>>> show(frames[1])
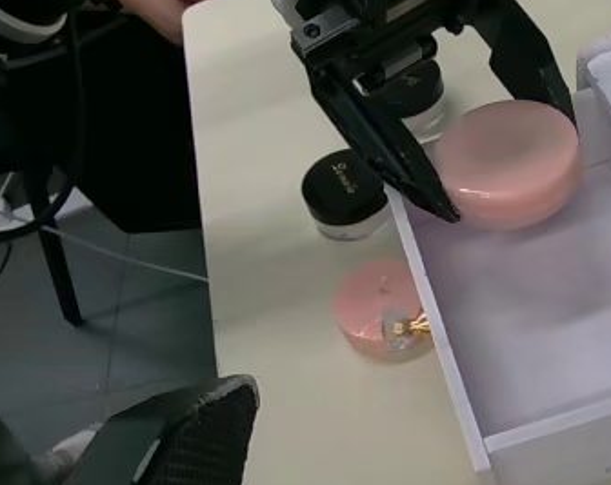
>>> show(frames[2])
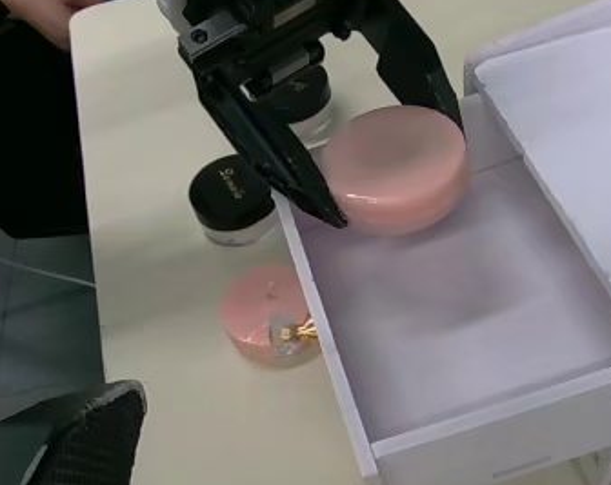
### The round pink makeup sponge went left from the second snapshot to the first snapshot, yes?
no

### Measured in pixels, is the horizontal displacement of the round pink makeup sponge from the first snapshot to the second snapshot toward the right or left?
left

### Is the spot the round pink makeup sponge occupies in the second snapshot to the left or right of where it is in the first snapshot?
left

